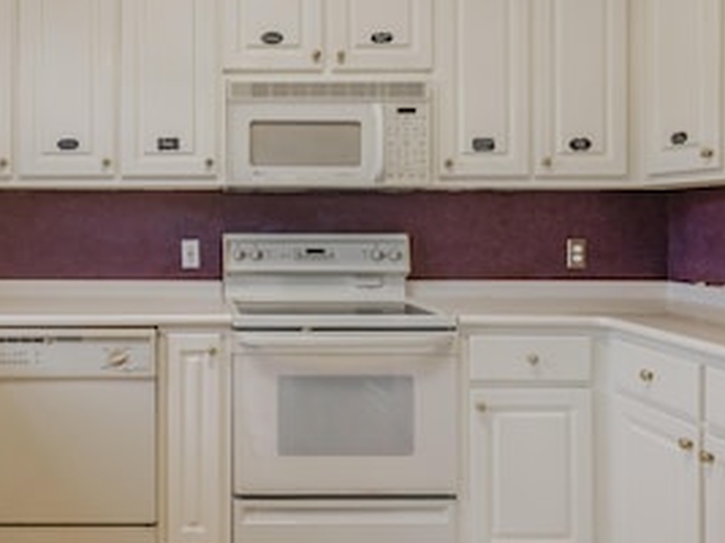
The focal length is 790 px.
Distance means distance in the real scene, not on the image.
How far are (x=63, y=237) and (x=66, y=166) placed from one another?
39 centimetres

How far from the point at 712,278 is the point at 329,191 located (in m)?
1.42

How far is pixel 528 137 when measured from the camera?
3.10 m

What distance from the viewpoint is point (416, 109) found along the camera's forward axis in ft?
9.73

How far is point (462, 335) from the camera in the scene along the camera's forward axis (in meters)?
2.82

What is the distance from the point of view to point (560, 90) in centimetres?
311

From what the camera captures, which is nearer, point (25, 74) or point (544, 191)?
point (25, 74)

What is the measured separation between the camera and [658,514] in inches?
104

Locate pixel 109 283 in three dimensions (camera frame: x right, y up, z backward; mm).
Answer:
(-1032, -51, -3080)

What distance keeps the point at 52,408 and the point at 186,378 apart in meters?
0.46

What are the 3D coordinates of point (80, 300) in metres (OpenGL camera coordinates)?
(-1.13, -0.12, -3.01)

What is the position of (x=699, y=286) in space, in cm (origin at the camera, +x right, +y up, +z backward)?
(120, -4, -331)

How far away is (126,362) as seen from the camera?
255 centimetres

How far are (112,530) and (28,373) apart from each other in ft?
1.98

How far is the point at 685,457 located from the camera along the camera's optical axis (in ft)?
8.20

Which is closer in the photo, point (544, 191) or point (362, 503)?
point (362, 503)

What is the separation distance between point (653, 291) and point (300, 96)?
5.45 feet

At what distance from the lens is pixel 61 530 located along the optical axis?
100 inches

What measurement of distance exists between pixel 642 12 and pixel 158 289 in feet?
6.78

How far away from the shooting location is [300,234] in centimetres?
320
